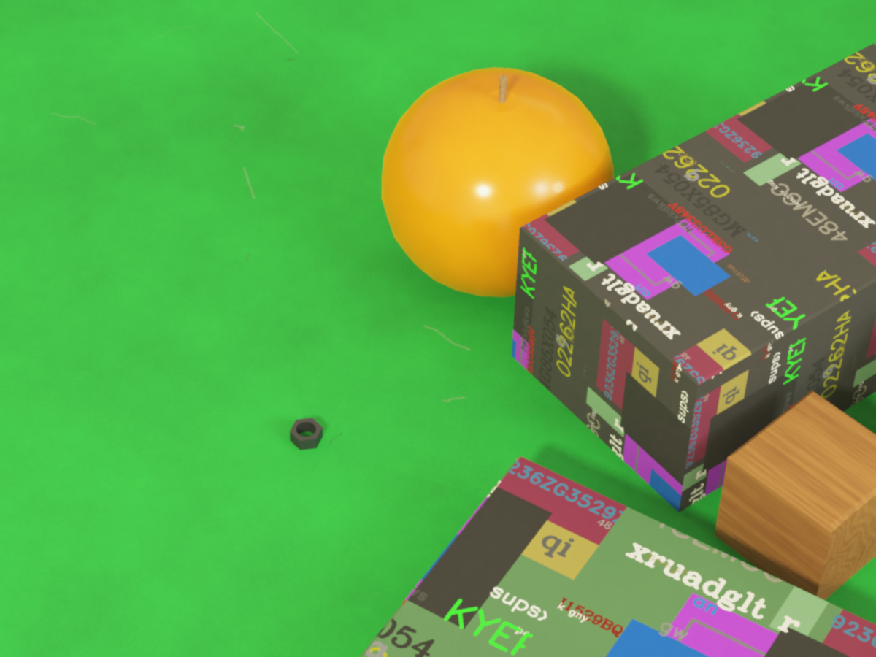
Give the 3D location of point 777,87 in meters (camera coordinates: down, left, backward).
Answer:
(-0.095, -0.134, -0.907)

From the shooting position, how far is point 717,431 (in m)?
0.736

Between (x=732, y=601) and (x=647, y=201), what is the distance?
5.68 inches

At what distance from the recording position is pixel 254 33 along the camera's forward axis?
924 mm

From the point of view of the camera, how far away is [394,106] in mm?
894

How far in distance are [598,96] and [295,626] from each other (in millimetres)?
281

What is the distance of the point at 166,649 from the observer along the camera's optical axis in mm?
712

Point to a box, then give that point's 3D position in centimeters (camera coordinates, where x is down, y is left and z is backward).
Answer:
[713, 283], at (-1.4, -8.9, -73.9)

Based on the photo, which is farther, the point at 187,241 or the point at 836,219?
the point at 187,241

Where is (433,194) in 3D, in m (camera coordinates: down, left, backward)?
(-0.045, 0.002, -0.775)

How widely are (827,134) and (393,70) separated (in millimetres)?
196

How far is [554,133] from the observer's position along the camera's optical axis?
777mm

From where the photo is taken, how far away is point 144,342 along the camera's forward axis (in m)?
0.803

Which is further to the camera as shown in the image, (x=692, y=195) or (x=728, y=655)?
(x=692, y=195)

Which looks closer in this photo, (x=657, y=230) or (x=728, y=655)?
(x=728, y=655)

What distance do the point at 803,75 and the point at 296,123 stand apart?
203mm

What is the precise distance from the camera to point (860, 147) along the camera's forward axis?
0.787 m

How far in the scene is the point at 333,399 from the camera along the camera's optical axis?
0.786 meters
